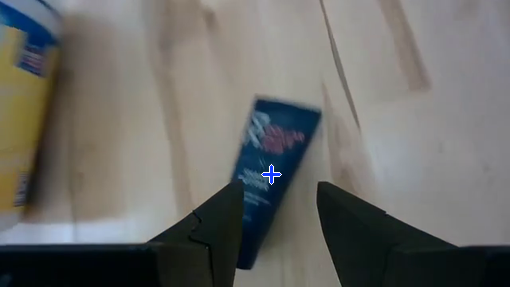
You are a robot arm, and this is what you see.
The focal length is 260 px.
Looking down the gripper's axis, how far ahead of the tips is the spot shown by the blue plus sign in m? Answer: 0.035 m
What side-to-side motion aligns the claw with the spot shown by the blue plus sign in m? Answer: left 0.002 m
